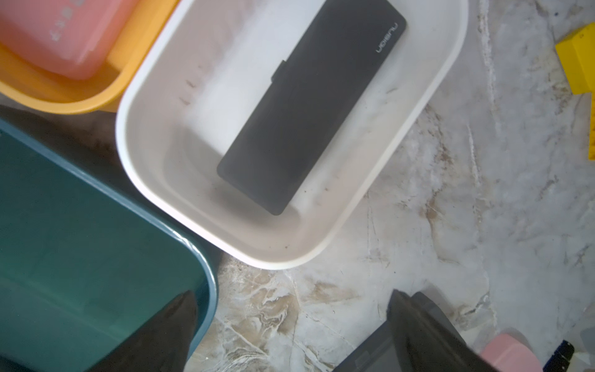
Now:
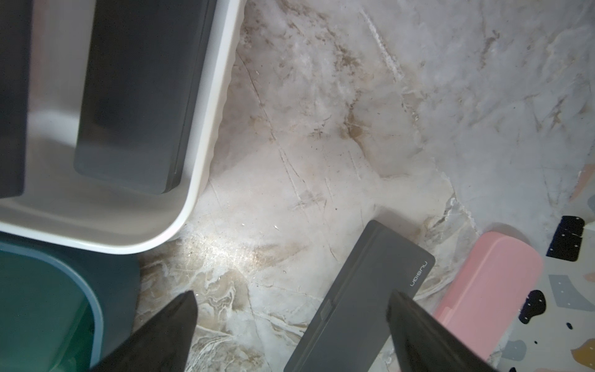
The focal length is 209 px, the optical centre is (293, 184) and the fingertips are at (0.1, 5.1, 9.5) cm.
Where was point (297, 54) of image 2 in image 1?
[410, 138]
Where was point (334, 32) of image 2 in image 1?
[443, 132]
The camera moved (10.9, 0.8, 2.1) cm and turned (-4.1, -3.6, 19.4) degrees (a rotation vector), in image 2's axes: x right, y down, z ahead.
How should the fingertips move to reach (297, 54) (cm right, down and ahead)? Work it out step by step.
Same point in image 1: (410, 138)
Lens distortion: small
With the camera's turn undone = (410, 138) rotated by (4.1, 3.6, -19.4) degrees = (405, 79)
Parallax in x = 405 - 297 = 108 px
Pixels from centre = 405 - 293 = 112 px
Depth = (focal length * move right - pixels from centre * move ahead) / parallax = (209 * 10.9 - 112 * 2.1) / 108 = (2278.1 - 235.2) / 108 = 2042.9 / 108 = 18.9 cm
Right of the camera: about 0.4 cm
Down from the camera: about -11.0 cm
Offset = (right, down, depth) - fingertips = (0.4, -11.0, 18.9) - (0.1, 5.1, 9.5) = (0.3, -16.1, 9.4) cm
Between the fingers? no
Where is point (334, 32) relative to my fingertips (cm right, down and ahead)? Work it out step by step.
Same point in image 1: (443, 132)
Lens distortion: small
With the camera's turn undone = (443, 132) rotated by (4.1, 3.6, -19.4) degrees = (438, 60)
Parallax in x = 438 - 334 = 104 px
Pixels from centre = 438 - 293 = 145 px
Depth = (focal length * move right - pixels from centre * move ahead) / parallax = (209 * 10.9 - 145 * 2.1) / 104 = (2278.1 - 304.5) / 104 = 1973.6 / 104 = 19.0 cm
Right of the camera: about 3.8 cm
Down from the camera: about -13.0 cm
Offset = (right, down, depth) - fingertips = (3.8, -13.0, 19.0) - (0.1, 5.1, 9.5) = (3.7, -18.1, 9.5) cm
Between the fingers? no
